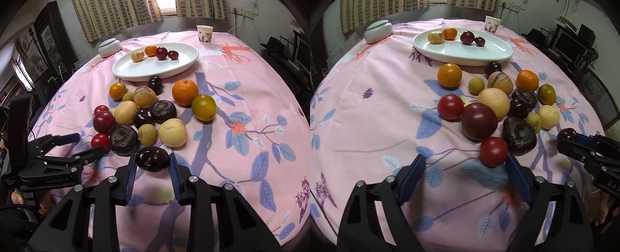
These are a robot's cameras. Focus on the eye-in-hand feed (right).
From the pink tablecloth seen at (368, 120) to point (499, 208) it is 7.8 inches.
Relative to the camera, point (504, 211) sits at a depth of 3.5 inches.
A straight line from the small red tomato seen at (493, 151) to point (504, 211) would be 2.5 inches long.
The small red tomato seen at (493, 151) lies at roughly 4.2 inches from the camera.
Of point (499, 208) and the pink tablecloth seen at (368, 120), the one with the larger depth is the pink tablecloth seen at (368, 120).
